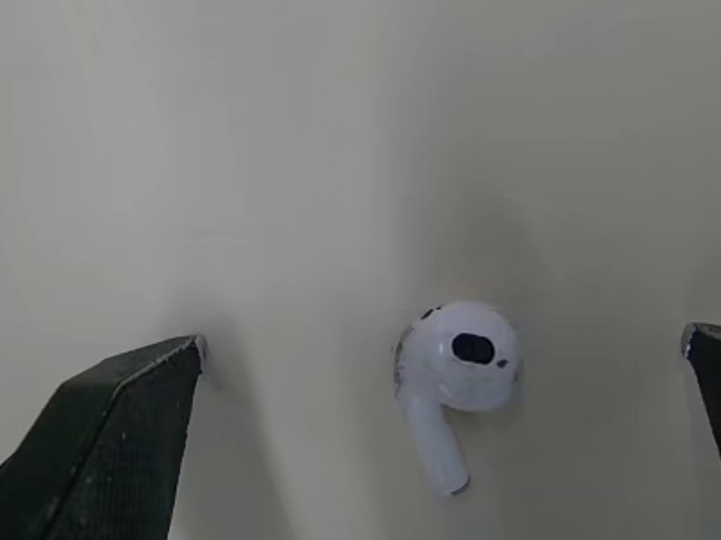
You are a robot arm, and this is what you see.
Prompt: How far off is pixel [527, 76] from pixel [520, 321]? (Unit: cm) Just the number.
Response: 3.4

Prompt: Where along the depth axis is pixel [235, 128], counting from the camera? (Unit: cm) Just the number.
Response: 9.7

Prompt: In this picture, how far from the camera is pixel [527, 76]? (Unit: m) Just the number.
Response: 0.095

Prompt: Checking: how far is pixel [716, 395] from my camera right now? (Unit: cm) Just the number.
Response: 9.0

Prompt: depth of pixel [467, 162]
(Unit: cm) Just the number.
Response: 9.7

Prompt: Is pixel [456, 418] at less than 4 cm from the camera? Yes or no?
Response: no

